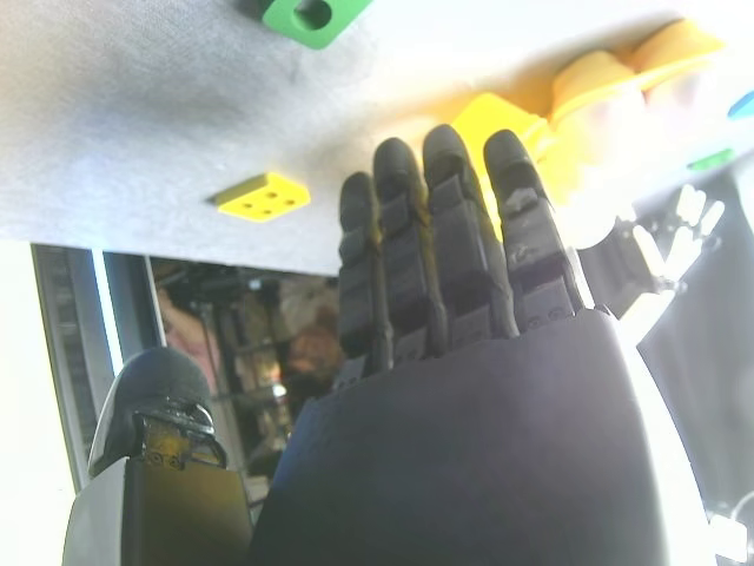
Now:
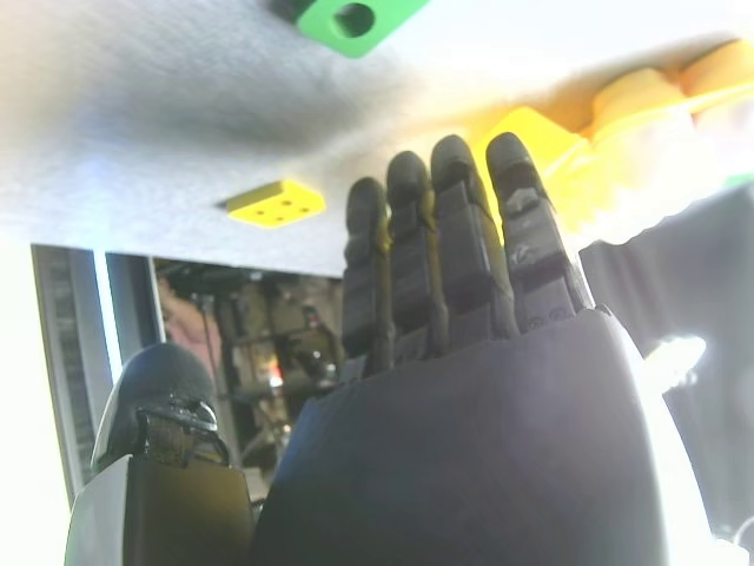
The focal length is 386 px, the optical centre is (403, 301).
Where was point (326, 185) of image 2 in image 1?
[310, 177]
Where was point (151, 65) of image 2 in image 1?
[137, 63]
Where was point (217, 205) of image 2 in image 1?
[207, 200]
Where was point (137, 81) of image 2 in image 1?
[125, 79]
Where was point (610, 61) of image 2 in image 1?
[563, 46]
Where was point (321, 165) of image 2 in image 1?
[302, 156]
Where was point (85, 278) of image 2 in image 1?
[86, 284]
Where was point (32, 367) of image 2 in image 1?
[37, 370]
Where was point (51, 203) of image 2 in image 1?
[51, 201]
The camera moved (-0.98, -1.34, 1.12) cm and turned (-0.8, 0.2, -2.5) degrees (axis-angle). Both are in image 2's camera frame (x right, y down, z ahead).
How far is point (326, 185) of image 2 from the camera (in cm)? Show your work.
Match in image 1: (310, 177)
Lens distortion: small
Without the rotation = (310, 177) rotated by (0.8, -0.2, 2.5) degrees = (314, 167)
Disparity in y = 167 − 185 = -18 px
Pixels from centre = 167 − 301 = -134 px
Depth = (focal length × move down − pixels from centre × move ahead) ÷ disparity = (386 × (-1.34) − (-134) × 1.12) ÷ (-18) = (-517.24 − (-150.08)) ÷ (-18) = -367.16 ÷ (-18) = 20.4 cm
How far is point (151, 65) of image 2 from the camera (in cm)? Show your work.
Match in image 1: (137, 63)
Lens distortion: small
Without the rotation = (137, 63) rotated by (0.8, -0.2, 2.5) degrees = (143, 43)
Disparity in y = 43 − 65 = -22 px
Pixels from centre = 43 − 301 = -258 px
Depth = (focal length × move down − pixels from centre × move ahead) ÷ disparity = (386 × (-1.34) − (-258) × 1.12) ÷ (-22) = (-517.24 − (-288.96)) ÷ (-22) = -228.28 ÷ (-22) = 10.4 cm
